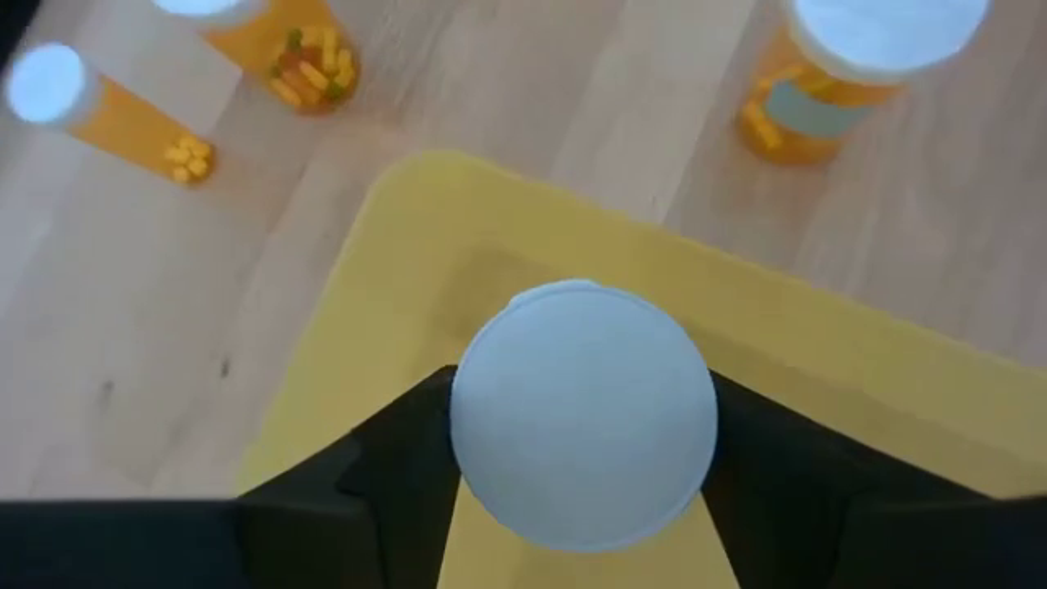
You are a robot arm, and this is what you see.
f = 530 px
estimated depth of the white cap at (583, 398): 8.9 cm
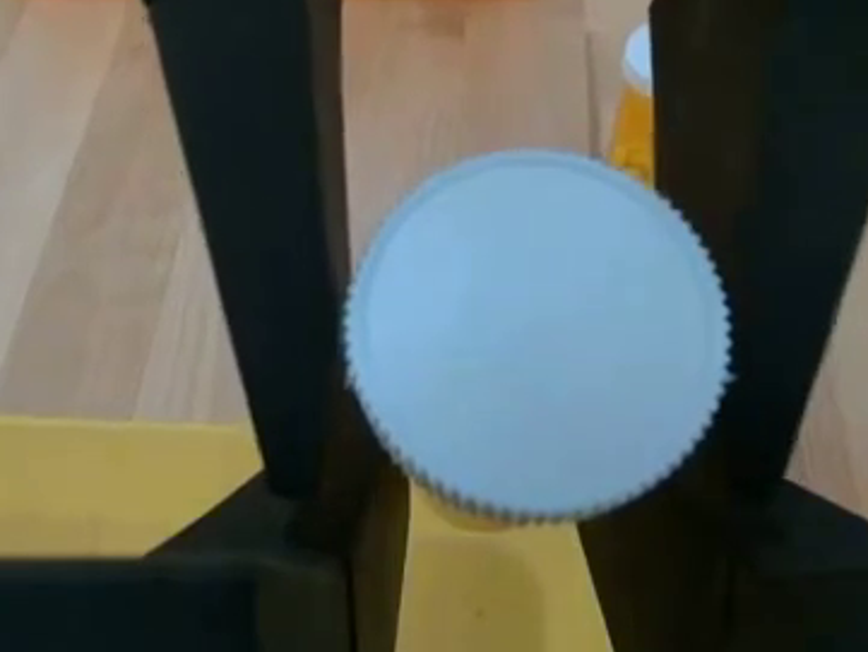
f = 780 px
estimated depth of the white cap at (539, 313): 5.1 cm
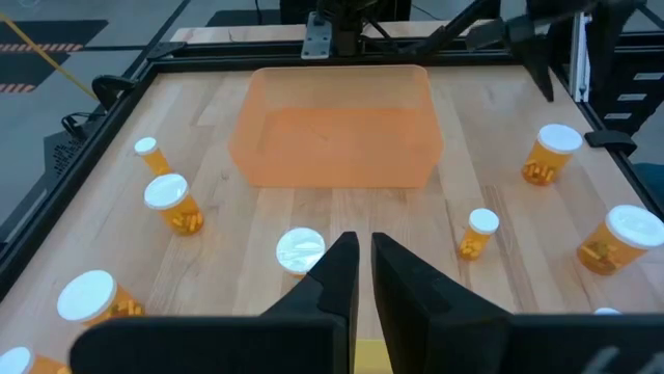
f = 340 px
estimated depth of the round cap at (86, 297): 28.4 cm
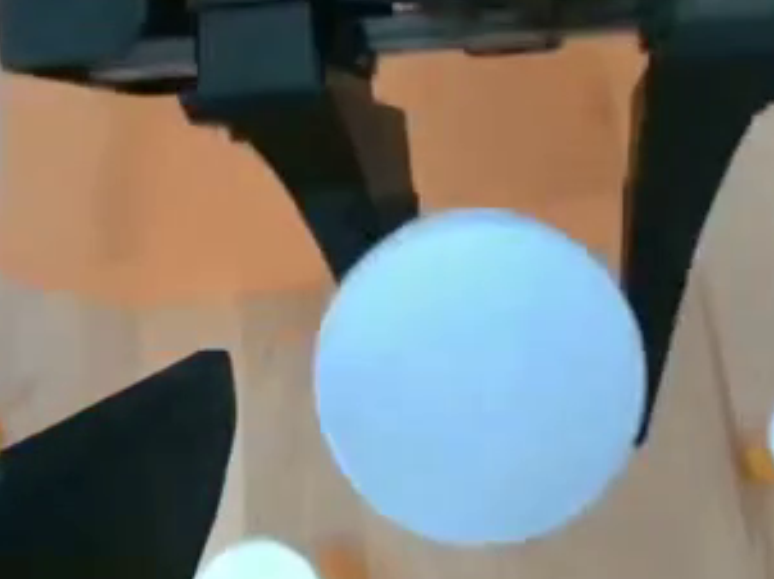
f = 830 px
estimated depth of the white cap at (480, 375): 11.0 cm
